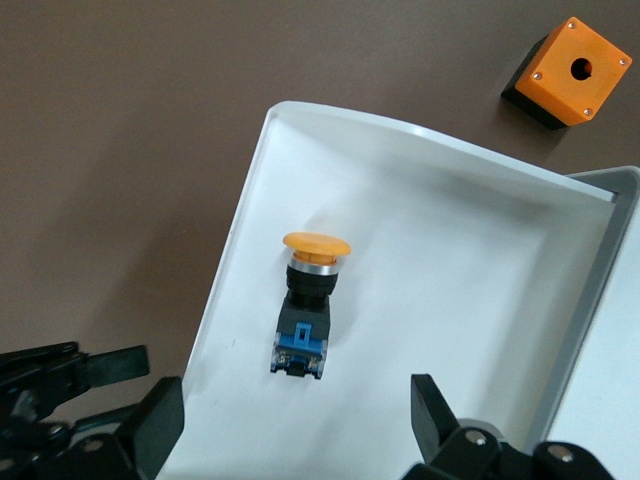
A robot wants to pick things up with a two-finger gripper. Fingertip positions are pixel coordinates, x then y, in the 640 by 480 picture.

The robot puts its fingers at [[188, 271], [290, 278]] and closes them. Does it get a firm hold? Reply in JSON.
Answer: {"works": false, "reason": "finger_hits_object"}

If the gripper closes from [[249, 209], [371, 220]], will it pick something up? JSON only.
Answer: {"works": false, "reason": "slips"}

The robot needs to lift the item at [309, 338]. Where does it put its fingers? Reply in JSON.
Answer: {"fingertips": [[264, 293], [348, 303]]}

